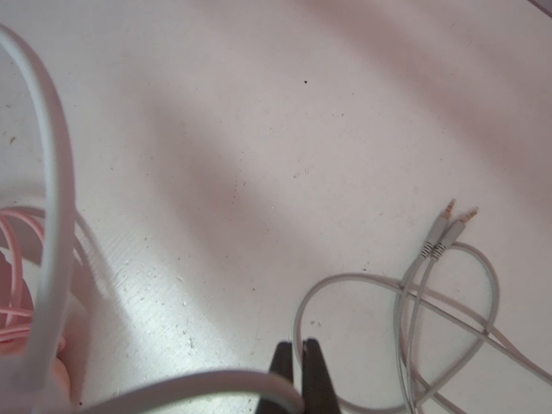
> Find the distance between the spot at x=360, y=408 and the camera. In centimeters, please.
Roughly 24.6 cm.
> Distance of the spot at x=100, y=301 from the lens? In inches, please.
Looks like 11.8 in.
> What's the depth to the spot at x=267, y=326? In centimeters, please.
It's 26.5 cm away.
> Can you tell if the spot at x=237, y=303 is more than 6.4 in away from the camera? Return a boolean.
true
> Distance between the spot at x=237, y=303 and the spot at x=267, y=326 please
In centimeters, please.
Close to 3.0 cm.
